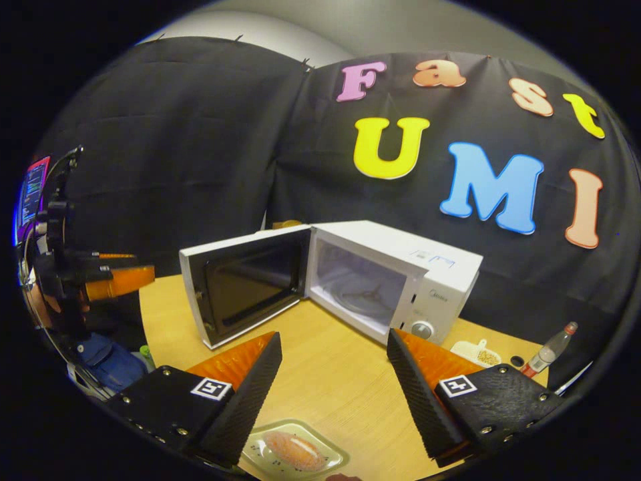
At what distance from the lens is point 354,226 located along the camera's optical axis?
0.630 metres

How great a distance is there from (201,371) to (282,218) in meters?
1.064

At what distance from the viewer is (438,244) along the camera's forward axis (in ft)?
1.762

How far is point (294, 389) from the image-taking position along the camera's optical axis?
0.296m

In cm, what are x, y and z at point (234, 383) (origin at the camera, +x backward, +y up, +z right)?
(-7.4, -7.6, -4.2)

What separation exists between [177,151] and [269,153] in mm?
644

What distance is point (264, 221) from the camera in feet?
3.971

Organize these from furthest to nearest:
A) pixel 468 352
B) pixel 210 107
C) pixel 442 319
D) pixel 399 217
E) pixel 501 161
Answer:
pixel 210 107 > pixel 399 217 > pixel 501 161 > pixel 468 352 > pixel 442 319

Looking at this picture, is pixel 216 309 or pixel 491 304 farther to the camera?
pixel 491 304

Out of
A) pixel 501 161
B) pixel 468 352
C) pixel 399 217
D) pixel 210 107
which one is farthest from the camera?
pixel 210 107

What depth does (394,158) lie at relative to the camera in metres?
0.786

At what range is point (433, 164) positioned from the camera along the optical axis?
0.687m

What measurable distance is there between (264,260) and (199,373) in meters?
0.376

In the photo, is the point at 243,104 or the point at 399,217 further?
the point at 243,104

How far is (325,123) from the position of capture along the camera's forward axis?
3.123 ft

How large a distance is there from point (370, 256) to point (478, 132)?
27.49 inches

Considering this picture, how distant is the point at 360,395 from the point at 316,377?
9.2 centimetres

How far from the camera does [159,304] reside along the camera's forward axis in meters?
0.444

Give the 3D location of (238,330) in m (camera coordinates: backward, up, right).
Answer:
(-0.401, -0.218, -0.181)

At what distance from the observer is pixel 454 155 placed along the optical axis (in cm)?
62.3

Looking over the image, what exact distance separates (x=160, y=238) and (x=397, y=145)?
1.360 meters

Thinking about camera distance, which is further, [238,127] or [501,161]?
[238,127]

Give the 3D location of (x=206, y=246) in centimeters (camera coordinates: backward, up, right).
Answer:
(-32.2, -1.1, -19.1)
